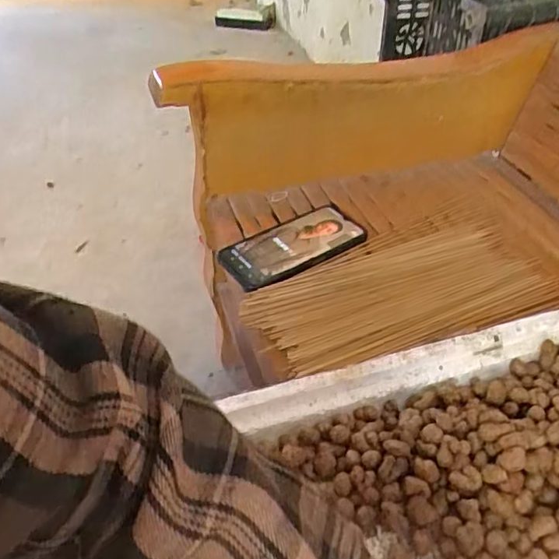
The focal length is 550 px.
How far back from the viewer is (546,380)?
43.5 centimetres

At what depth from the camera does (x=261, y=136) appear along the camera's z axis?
0.702 m

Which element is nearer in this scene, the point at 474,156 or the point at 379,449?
the point at 379,449

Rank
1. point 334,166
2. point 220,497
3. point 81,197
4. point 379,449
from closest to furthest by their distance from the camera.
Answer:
1. point 220,497
2. point 379,449
3. point 334,166
4. point 81,197

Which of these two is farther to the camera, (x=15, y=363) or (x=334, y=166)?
(x=334, y=166)

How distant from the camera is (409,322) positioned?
54.2 centimetres

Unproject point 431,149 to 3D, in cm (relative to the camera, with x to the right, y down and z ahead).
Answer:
(21.5, -18.3, 77.8)

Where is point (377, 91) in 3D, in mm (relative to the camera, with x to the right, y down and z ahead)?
(126, -240, 703)

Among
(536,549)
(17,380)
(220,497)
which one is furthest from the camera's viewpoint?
(536,549)

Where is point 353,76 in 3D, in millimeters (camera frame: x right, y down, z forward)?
(93, -252, 686)

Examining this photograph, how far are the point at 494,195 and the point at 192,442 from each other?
611mm

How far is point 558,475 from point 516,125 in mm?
557

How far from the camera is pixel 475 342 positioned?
44.8 cm

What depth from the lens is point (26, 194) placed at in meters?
1.534

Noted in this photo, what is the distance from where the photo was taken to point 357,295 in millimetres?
577

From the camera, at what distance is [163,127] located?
1.813m

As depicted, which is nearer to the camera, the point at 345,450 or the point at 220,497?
the point at 220,497

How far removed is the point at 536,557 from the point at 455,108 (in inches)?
23.21

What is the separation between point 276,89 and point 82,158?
3.402 ft

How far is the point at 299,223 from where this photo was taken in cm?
66.2

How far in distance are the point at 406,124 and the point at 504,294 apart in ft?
0.959

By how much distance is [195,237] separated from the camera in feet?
4.192

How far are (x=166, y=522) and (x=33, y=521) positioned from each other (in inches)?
1.72
